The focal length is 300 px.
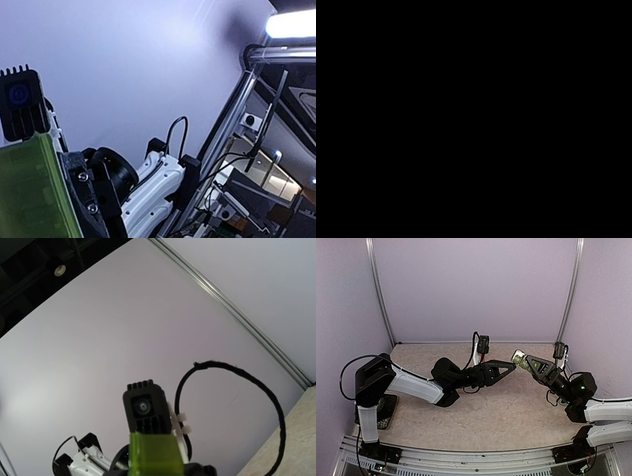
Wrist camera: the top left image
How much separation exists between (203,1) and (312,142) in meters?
4.542

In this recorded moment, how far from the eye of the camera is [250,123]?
0.754 meters

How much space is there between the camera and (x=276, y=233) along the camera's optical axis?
327.4cm

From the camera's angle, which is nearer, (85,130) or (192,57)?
(85,130)

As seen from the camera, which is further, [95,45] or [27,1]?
[95,45]

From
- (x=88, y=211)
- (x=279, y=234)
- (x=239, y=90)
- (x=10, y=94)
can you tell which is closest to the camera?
(x=88, y=211)

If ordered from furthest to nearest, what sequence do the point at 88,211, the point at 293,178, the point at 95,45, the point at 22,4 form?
1. the point at 293,178
2. the point at 95,45
3. the point at 22,4
4. the point at 88,211

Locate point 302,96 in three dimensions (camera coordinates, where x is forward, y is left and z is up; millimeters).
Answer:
(3699, -1952, 304)

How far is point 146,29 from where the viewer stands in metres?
0.626

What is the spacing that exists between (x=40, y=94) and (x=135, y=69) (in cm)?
43.5

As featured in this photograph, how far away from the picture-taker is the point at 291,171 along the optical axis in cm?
513.7

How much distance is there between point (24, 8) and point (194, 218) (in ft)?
2.055

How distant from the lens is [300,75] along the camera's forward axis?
3.645m

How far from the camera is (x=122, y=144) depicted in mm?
639

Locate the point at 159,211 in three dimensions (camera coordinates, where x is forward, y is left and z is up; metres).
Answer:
(0.476, -0.005, -0.151)

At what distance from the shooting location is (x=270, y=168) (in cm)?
529.4

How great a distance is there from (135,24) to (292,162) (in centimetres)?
531.5

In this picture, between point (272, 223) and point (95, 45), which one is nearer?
point (95, 45)

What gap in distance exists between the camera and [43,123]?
202 millimetres

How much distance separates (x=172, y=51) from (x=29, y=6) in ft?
1.059

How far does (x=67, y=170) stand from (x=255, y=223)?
59.6 cm

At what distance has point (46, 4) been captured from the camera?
518mm

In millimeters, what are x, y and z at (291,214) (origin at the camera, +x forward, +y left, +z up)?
(3285, -1643, -1143)
